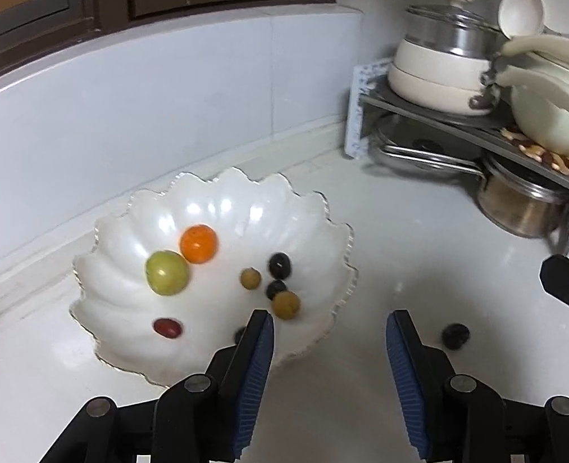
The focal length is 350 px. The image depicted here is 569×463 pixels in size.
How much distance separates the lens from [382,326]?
0.33 metres

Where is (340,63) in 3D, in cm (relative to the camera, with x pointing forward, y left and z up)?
(52.4, -8.7, 28.1)

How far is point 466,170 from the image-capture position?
17.36 inches

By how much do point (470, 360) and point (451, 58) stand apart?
372mm

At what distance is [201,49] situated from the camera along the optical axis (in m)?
0.37

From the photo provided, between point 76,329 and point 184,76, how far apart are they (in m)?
0.32

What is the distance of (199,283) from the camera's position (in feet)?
1.22

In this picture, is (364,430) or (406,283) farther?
(406,283)

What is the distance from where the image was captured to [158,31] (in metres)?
0.34

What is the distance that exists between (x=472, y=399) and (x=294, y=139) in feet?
1.69

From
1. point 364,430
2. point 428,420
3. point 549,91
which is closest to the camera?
point 428,420

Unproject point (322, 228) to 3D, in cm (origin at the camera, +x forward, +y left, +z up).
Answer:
(36.7, -4.1, 0.4)

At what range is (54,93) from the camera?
28.9 centimetres

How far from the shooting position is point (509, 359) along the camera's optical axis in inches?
11.14

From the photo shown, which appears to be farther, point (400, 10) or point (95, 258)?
point (400, 10)

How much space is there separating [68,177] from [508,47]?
0.57 metres

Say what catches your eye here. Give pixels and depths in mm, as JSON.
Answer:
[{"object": "metal rack", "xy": [469, 128], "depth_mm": 400}, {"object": "green fruit", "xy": [167, 272], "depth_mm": 334}, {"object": "dark fruit", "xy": [456, 335], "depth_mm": 294}, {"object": "white scalloped bowl", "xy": [121, 243], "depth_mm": 367}, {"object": "orange fruit", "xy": [200, 243], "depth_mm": 379}]

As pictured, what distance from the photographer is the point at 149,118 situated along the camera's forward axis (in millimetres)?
384
